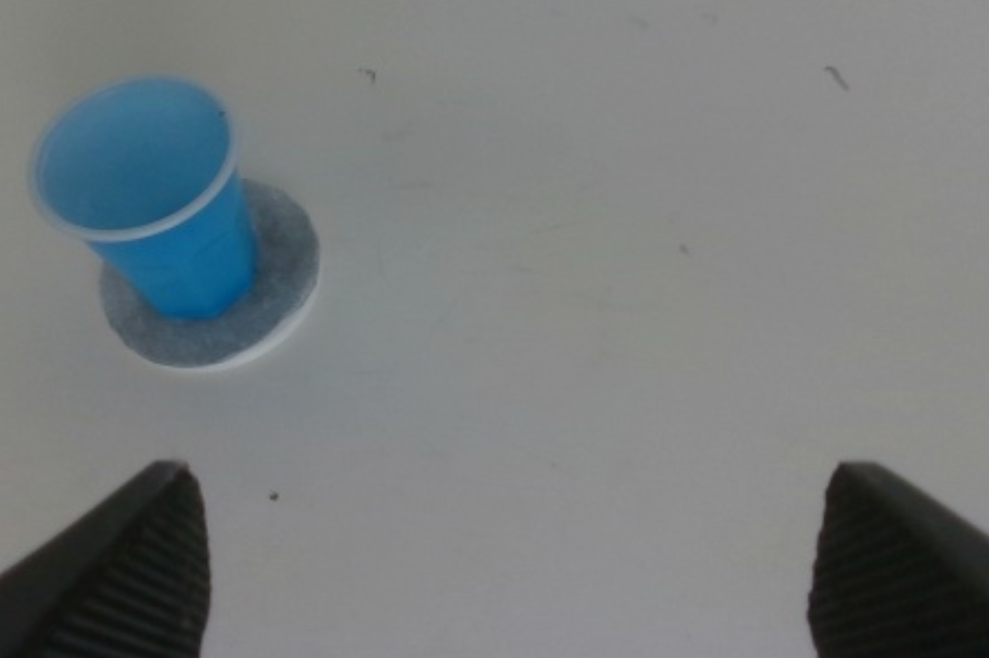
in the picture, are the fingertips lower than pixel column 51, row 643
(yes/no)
No.

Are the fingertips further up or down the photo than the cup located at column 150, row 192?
Down.

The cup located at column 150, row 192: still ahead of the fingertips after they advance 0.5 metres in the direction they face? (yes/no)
No.

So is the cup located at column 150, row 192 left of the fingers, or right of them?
left

